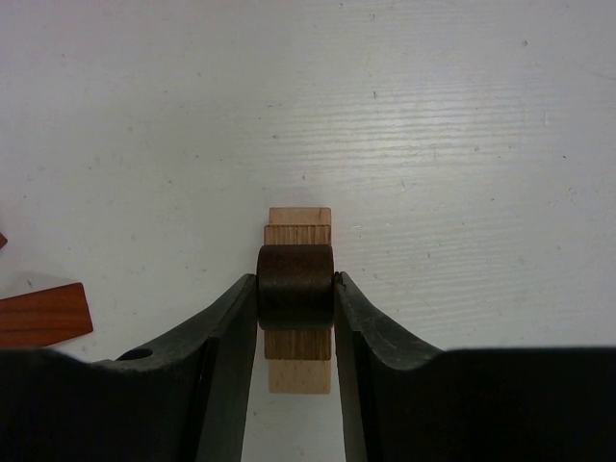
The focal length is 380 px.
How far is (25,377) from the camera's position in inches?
1.37

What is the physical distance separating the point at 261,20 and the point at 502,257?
0.618 feet

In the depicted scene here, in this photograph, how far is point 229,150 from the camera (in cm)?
21.3

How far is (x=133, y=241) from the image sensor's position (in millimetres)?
214

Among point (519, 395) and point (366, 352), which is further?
point (366, 352)

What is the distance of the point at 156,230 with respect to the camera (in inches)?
8.40

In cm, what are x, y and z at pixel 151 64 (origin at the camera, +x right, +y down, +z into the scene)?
(-9.1, -9.7, 21.6)

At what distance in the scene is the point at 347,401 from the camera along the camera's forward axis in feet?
0.325

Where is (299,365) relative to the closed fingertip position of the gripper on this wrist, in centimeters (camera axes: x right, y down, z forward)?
(0.0, 4.2, 2.8)

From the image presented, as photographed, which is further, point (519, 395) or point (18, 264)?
point (18, 264)

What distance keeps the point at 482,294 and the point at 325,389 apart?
0.099 metres

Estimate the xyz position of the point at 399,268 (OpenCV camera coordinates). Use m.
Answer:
(0.049, 0.019, 0.208)

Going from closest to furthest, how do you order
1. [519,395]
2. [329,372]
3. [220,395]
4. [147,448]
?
[519,395] → [147,448] → [220,395] → [329,372]

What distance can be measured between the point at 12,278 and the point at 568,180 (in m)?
0.317

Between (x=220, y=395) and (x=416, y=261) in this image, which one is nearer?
(x=220, y=395)

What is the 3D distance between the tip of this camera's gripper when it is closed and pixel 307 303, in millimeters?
10

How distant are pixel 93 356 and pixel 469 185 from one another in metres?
0.231

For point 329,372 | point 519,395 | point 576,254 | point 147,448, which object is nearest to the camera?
point 519,395

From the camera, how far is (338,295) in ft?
0.407

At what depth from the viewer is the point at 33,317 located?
0.645 ft

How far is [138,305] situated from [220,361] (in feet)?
0.479

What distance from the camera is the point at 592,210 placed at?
0.670 feet

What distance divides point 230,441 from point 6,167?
0.709 ft

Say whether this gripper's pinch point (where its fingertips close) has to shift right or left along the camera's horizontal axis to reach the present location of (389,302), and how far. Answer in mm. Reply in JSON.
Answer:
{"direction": "right", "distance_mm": 48}

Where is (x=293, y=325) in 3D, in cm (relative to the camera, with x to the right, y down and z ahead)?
(-0.7, 3.7, 15.1)

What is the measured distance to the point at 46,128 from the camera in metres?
0.217

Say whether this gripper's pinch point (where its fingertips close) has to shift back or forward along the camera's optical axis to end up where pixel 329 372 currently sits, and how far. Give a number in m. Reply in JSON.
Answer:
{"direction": "forward", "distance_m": 0.029}
